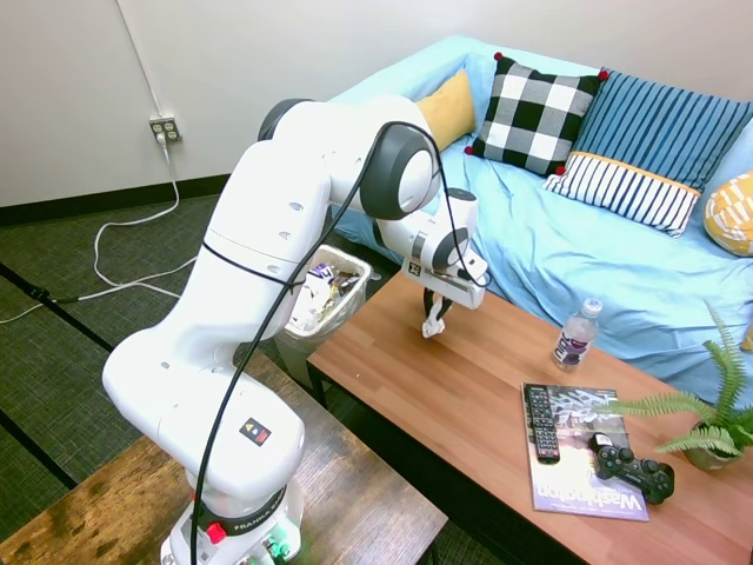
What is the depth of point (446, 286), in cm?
102.6
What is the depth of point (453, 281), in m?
1.010
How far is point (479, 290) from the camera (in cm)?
97.7
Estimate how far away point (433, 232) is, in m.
0.850
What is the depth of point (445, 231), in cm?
84.9
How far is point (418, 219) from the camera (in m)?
0.873
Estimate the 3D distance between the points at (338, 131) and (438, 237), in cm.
40.1
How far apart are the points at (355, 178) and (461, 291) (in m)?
0.583
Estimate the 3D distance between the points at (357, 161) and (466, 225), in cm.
46.7
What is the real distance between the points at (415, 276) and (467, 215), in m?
0.228
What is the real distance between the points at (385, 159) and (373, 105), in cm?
15.8
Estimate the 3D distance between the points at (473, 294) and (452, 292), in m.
0.056
